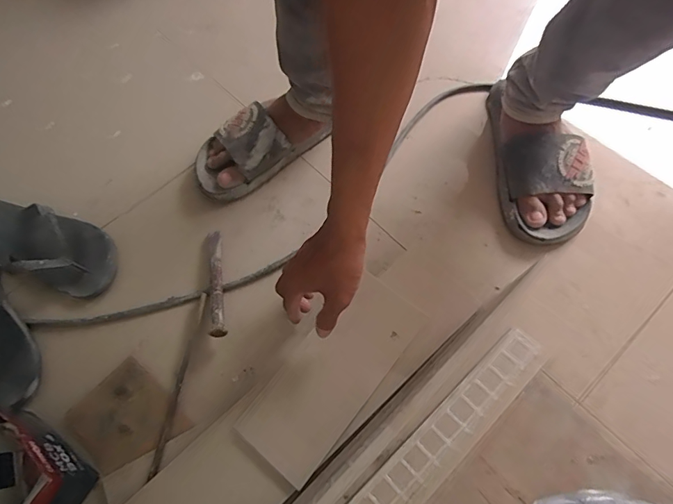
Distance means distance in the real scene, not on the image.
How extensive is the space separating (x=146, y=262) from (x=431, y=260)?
39.5cm

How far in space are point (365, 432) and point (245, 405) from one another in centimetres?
14.0

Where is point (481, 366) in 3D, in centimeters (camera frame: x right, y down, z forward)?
(16.6, 13.3, 50.8)

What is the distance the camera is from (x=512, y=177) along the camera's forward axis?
0.62 m

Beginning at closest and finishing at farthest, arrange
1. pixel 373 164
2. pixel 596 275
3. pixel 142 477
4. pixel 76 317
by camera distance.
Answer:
pixel 373 164
pixel 142 477
pixel 76 317
pixel 596 275

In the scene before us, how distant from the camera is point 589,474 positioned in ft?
1.59

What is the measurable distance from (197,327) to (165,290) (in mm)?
73

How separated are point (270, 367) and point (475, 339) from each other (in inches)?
9.83

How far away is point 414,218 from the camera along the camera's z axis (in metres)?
0.62

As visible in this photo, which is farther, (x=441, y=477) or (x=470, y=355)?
(x=470, y=355)

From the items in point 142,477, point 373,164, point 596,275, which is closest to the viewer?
point 373,164

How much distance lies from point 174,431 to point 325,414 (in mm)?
178

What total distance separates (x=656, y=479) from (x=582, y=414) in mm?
95

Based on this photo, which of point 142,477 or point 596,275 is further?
point 596,275

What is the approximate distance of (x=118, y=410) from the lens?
1.623ft

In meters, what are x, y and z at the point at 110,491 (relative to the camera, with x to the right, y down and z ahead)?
(-0.252, 0.267, 0.451)

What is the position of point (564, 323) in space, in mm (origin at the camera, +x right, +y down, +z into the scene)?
(283, 89, 557)

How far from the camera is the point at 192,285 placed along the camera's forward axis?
0.57m

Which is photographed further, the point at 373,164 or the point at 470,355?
the point at 470,355

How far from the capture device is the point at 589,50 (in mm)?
473

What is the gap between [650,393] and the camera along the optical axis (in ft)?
1.75

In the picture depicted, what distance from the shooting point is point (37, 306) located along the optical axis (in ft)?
1.81

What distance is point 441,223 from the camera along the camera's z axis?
2.045ft
